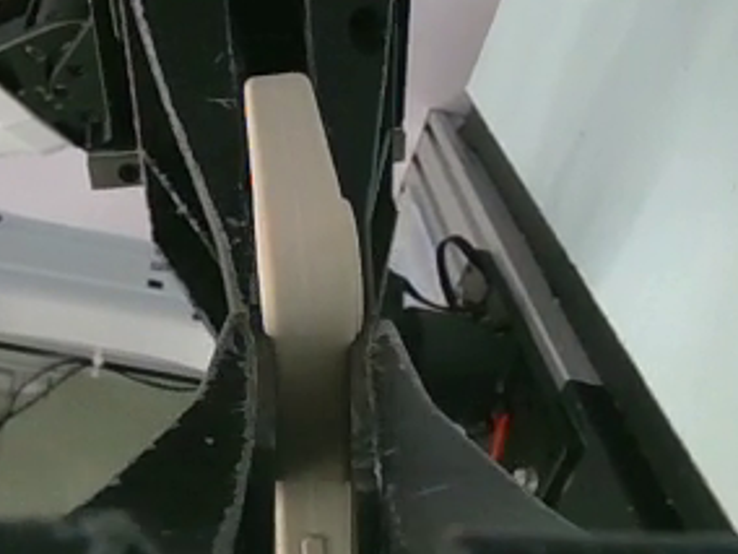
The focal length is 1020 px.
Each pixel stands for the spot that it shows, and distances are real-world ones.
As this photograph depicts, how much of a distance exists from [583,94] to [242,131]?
1.418 ft

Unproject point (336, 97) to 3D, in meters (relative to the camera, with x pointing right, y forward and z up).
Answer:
(-0.007, 0.199, 0.035)

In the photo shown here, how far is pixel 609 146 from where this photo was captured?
0.55 m

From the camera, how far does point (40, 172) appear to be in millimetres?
830

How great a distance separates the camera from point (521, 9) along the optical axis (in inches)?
27.99

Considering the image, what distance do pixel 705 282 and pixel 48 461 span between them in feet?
2.41

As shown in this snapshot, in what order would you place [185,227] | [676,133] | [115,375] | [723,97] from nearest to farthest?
[185,227] → [723,97] → [676,133] → [115,375]

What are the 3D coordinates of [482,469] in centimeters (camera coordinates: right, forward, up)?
(1.0, 9.1, -1.7)

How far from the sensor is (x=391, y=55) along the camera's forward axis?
23.2 centimetres

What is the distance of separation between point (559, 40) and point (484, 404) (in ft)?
0.77

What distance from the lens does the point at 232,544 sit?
0.228 ft

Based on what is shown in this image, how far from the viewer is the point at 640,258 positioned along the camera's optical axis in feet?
1.63

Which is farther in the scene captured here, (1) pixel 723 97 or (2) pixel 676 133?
(2) pixel 676 133

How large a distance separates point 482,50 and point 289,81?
0.65 metres

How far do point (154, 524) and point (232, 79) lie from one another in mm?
132

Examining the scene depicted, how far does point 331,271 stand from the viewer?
0.13 meters

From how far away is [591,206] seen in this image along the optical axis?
0.56 meters

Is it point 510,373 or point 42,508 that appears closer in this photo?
point 510,373

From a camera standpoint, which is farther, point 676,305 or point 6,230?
point 6,230

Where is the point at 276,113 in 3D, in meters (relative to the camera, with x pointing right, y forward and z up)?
(-0.013, 0.144, 0.023)

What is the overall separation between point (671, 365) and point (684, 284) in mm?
36

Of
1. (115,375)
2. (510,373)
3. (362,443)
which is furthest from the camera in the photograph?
(115,375)

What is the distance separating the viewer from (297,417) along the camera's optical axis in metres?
0.10
